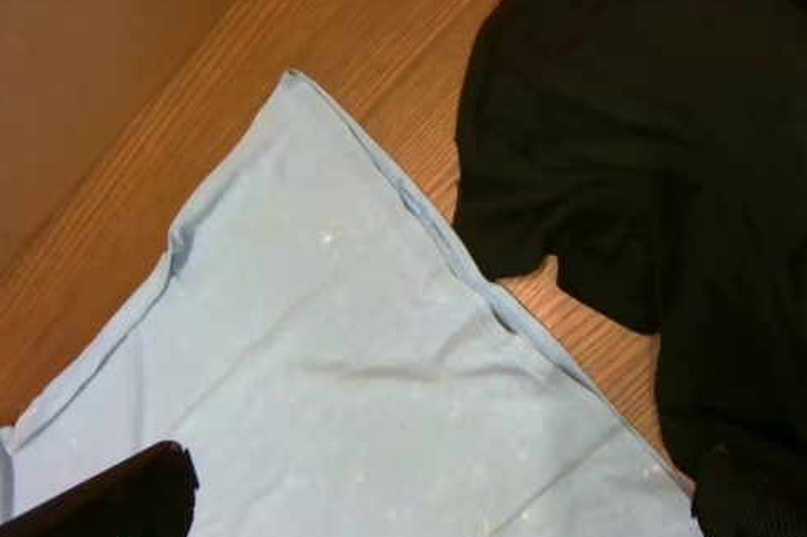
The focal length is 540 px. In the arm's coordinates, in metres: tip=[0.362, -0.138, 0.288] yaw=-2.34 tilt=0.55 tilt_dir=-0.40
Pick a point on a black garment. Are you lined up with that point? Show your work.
Black garment: at (721, 125)
Going straight down, the gripper lands at: (537, 355)
Offset right in the image: about 0.122 m
Offset up in the image: about 0.153 m
Image right, in the arm's axes = (cos(yaw), sin(yaw)) = (cos(-2.34), sin(-2.34)) = (-0.696, -0.718)
Image up, in the arm's axes = (-sin(yaw), cos(yaw)) = (0.718, -0.696)
Move = offset right * image right + offset up * image up = 0.122 * (-0.696, -0.718) + 0.153 * (0.718, -0.696) = (0.025, -0.194) m
Target = tip + move = (0.362, -0.138) + (0.025, -0.194) = (0.387, -0.332) m
Length of the move = sqrt(0.025^2 + (-0.194)^2) = 0.196 m
Lined up (within 0.02 m)? 0.196 >= 0.02, so no
